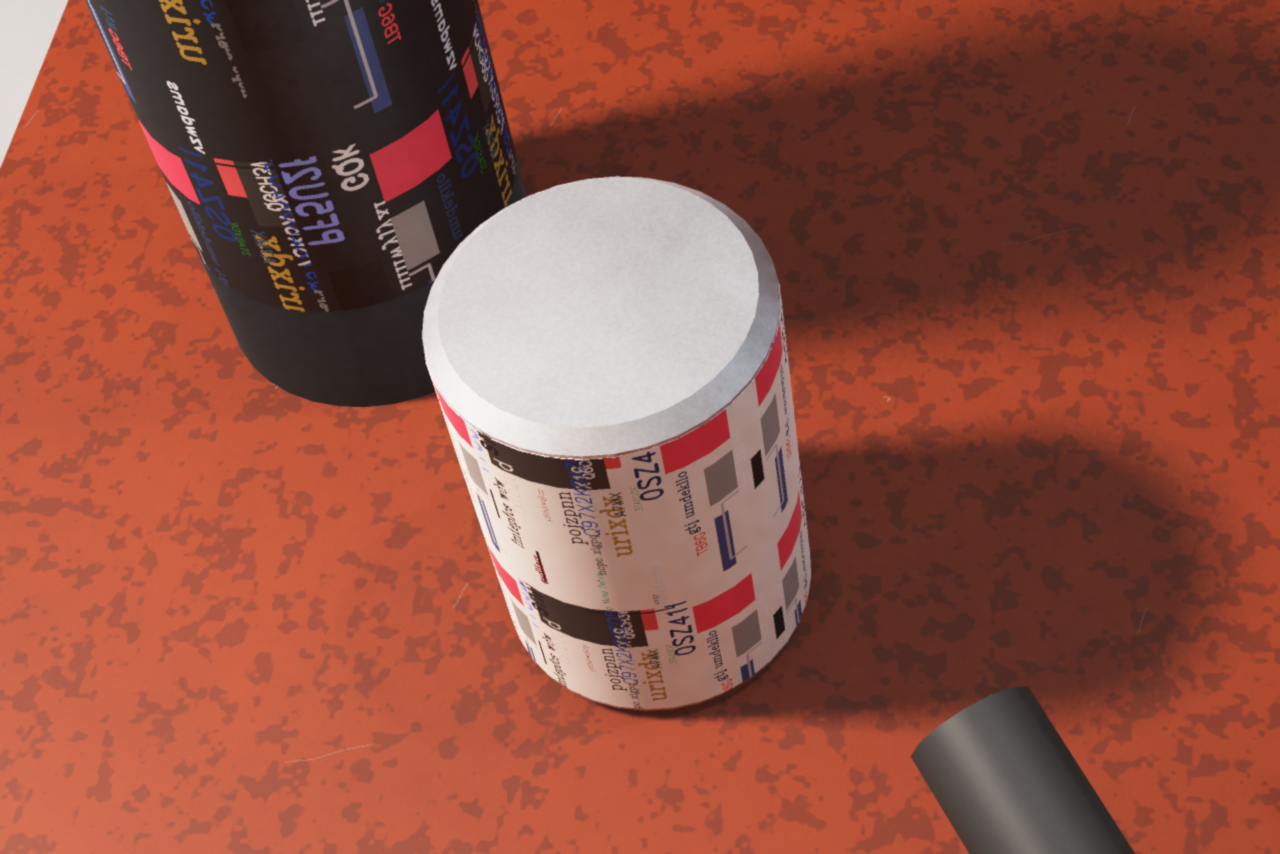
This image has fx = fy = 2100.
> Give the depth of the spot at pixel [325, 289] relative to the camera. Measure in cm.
52.1
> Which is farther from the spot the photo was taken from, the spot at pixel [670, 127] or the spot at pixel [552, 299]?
spot at pixel [670, 127]
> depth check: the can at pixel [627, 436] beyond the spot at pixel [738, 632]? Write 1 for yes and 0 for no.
0
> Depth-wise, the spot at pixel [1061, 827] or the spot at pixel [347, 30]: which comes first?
spot at pixel [1061, 827]
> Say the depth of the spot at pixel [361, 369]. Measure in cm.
54.7
